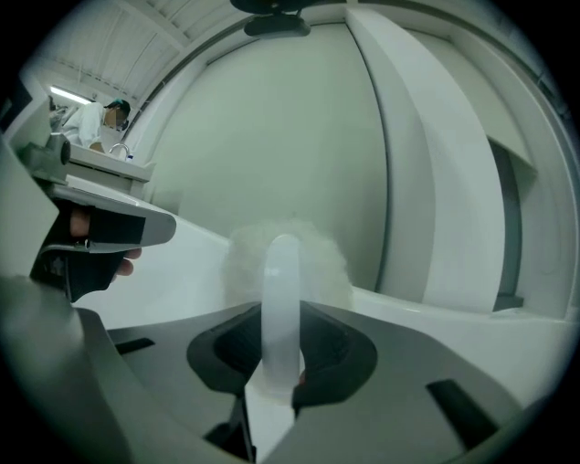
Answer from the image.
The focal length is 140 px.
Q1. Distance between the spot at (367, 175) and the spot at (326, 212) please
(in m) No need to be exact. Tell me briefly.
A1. The spot at (367, 175) and the spot at (326, 212) sit about 0.16 m from each other.

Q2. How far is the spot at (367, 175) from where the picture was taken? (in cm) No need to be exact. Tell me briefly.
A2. Seen from the camera, the spot at (367, 175) lies at a depth of 34 cm.

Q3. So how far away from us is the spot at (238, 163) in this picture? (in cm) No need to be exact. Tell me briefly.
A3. The distance between the lens and the spot at (238, 163) is 45 cm.

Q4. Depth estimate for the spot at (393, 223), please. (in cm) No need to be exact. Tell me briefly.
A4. From where the picture was taken, the spot at (393, 223) is about 30 cm away.

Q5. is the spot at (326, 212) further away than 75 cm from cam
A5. no

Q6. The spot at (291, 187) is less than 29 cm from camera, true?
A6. no

